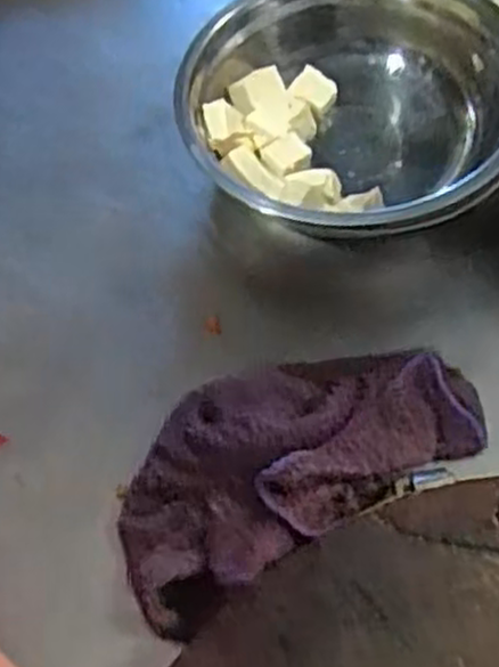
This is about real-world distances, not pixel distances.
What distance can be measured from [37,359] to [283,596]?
0.199 meters

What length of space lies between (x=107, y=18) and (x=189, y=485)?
1.305 ft

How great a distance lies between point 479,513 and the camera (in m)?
0.397

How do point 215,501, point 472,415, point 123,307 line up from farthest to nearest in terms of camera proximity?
point 123,307
point 472,415
point 215,501

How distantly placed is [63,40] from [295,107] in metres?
0.211

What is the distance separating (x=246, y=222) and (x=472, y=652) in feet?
0.904

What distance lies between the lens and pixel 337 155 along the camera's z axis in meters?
0.544

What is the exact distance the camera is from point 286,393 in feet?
1.445

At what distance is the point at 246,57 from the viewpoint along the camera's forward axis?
555 millimetres

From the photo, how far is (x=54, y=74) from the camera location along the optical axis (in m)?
0.604

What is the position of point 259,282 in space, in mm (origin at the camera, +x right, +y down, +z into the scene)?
(5, -32, 516)

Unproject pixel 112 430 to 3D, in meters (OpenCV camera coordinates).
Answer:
(-0.074, 0.051, 0.465)

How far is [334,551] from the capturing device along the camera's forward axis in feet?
1.276

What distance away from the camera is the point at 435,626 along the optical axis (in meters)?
0.376

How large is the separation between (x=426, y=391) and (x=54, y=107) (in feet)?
1.059

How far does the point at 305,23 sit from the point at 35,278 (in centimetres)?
24.4

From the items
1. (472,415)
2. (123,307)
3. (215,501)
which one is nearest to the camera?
(215,501)

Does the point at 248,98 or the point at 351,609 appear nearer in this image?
the point at 351,609

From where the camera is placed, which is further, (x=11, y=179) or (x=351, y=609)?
(x=11, y=179)

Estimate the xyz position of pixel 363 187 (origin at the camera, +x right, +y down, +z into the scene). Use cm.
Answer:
(7.1, -9.1, 53.2)

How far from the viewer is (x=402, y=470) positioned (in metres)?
0.423

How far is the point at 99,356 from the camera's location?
1.608 ft

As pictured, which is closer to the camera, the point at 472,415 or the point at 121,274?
the point at 472,415
